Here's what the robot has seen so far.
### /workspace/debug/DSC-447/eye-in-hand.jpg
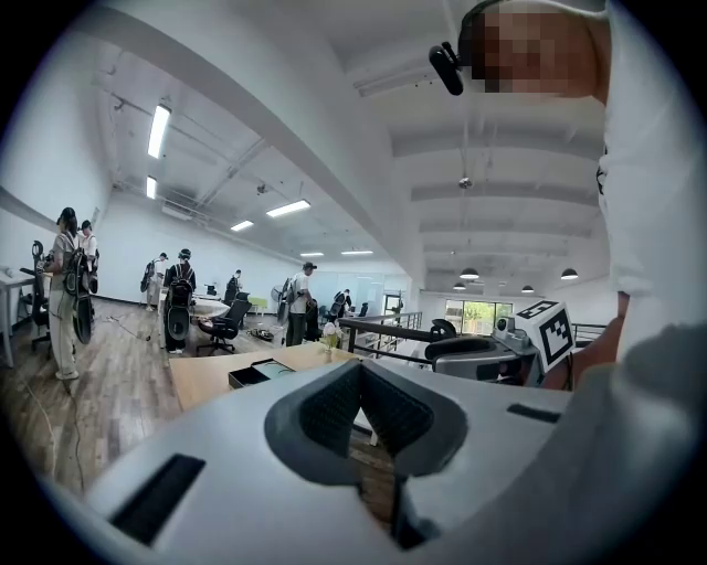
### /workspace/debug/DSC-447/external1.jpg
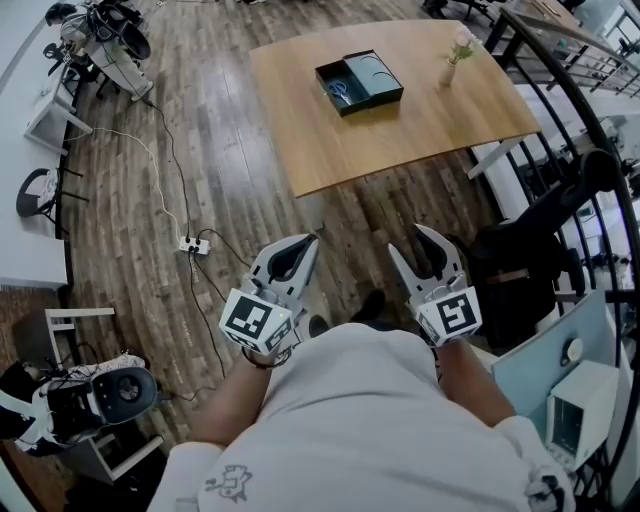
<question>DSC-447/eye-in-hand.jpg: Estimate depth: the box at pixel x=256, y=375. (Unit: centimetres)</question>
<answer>66</answer>
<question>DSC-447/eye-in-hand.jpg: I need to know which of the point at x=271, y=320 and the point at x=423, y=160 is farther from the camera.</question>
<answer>point at x=271, y=320</answer>
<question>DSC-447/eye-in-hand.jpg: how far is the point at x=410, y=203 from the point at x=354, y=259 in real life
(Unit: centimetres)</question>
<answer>308</answer>
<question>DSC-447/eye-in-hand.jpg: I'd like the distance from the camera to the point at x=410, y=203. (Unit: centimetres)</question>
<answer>361</answer>
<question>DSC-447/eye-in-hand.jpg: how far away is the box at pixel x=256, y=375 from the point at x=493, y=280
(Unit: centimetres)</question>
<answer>696</answer>
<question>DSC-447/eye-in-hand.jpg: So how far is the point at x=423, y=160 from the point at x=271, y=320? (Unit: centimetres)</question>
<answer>621</answer>
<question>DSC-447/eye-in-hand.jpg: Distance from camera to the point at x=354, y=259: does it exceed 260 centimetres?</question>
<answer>yes</answer>
